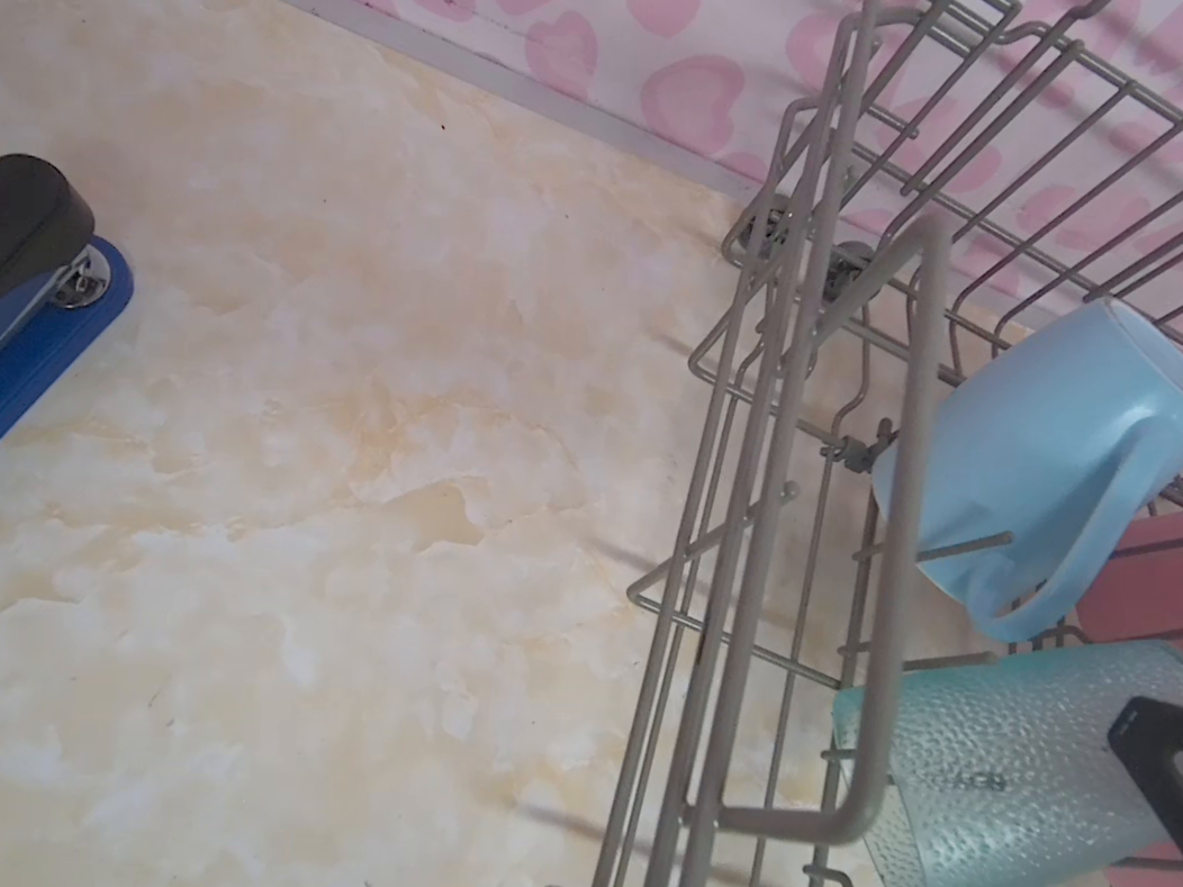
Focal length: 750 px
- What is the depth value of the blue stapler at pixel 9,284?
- ~25.2cm.
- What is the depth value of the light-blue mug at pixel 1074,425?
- ~26.9cm.
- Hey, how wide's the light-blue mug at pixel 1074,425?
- ~7.9cm.
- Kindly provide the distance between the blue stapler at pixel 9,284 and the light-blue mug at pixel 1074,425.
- ~37.0cm.
